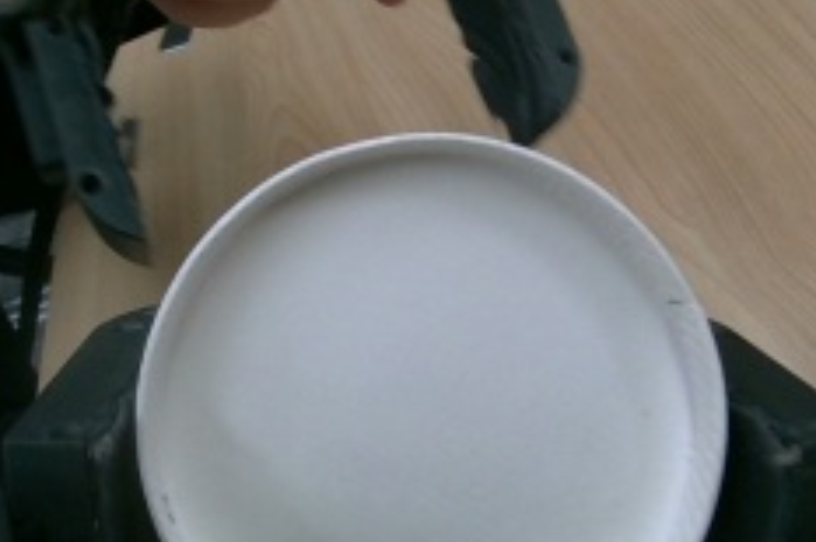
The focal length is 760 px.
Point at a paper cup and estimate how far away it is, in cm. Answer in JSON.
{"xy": [432, 389], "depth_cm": 7.5}
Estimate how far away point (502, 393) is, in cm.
7.5
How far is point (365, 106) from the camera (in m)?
0.36
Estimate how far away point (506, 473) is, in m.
0.07
